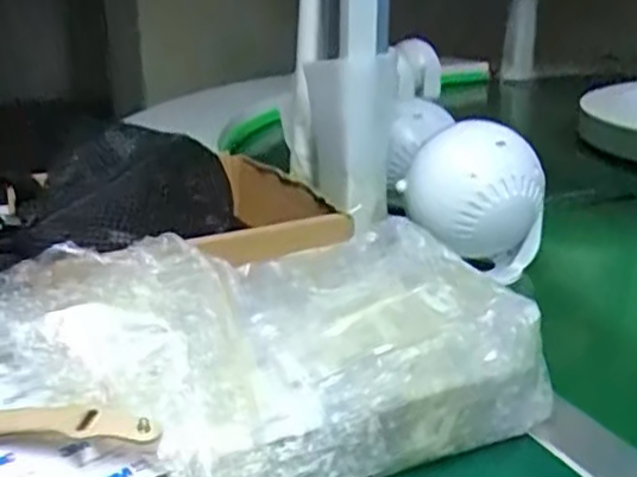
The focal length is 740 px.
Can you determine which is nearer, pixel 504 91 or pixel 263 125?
pixel 263 125

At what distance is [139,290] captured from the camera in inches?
14.66

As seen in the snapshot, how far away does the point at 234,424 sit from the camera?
318 millimetres

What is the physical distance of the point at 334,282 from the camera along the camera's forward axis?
0.423 meters

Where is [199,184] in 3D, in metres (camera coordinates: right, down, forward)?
(-0.084, -0.038, 0.517)

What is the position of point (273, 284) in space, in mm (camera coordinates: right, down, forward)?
(-25, 26, 423)

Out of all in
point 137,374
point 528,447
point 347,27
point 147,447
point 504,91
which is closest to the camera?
point 147,447

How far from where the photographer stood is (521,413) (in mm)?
385

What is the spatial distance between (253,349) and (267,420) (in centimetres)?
4.4

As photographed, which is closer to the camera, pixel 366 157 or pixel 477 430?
pixel 477 430

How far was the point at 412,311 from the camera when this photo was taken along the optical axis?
1.288 feet

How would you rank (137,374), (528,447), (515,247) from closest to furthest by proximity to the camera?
1. (137,374)
2. (528,447)
3. (515,247)

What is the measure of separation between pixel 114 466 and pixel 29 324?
0.299ft

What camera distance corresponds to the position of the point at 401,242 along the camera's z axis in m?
0.452

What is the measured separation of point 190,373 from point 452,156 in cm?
30.6

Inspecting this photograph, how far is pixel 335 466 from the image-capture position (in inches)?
11.92

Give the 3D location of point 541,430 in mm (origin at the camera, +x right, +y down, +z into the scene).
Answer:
(117, 101, 398)

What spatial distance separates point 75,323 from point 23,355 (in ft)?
0.093

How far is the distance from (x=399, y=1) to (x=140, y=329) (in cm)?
142.0

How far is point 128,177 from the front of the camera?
45.5 centimetres

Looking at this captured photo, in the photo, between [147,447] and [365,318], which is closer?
[147,447]

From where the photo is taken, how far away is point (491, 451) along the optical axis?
379 mm

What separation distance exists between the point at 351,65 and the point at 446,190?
0.388 ft
